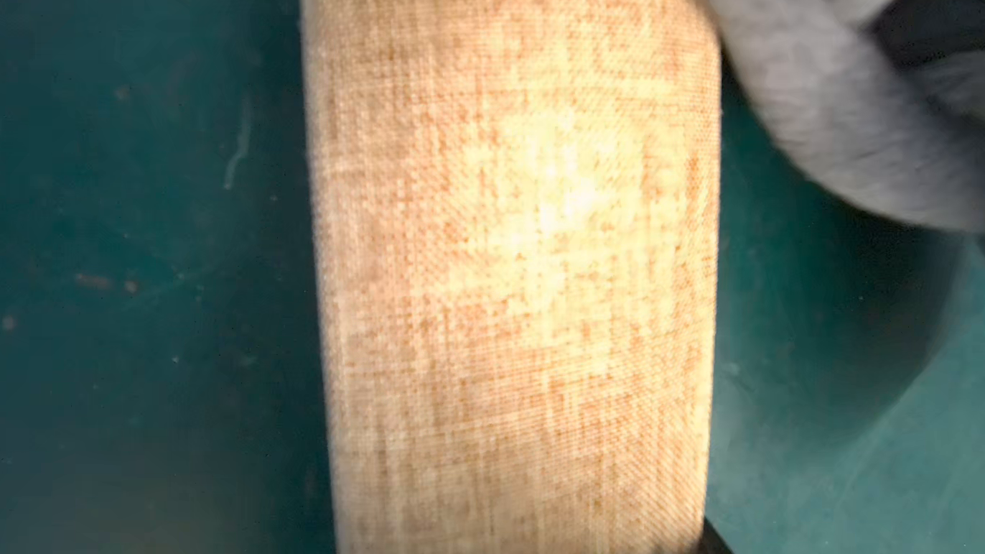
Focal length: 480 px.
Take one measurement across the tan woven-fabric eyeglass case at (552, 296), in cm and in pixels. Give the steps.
Actual span ≈ 5.8 cm
Opposite edges: (319, 296), (714, 296)
Span in the image = 714 − 319 = 395 px
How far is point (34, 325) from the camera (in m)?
0.077
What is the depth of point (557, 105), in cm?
6.1
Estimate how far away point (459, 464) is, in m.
0.068
